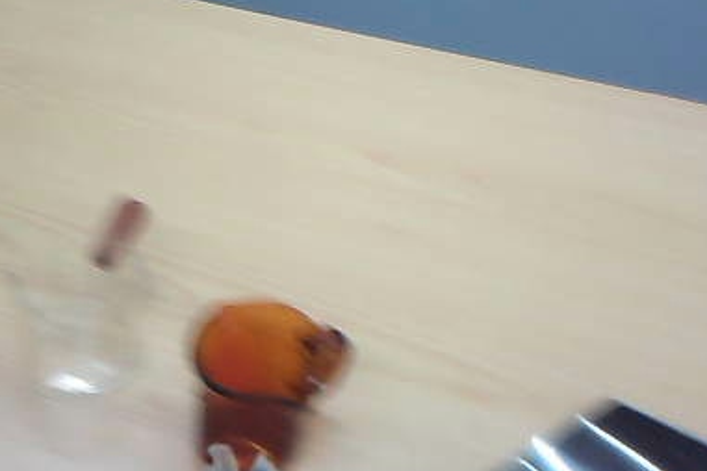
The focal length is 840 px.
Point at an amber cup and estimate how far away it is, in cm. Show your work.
Position in the image: (264, 355)
Edges: (222, 442), (292, 307)
Size in pixels = sqrt((292 - 222)**2 + (442 - 307)**2) = 152 px
Actual size ~ 6.6 cm
Depth = focal length * actual size / size in pixels = 840 * 6.6 / 152 = 36.5 cm
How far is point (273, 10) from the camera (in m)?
0.791
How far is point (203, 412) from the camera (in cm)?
39.6
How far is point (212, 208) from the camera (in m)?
0.543
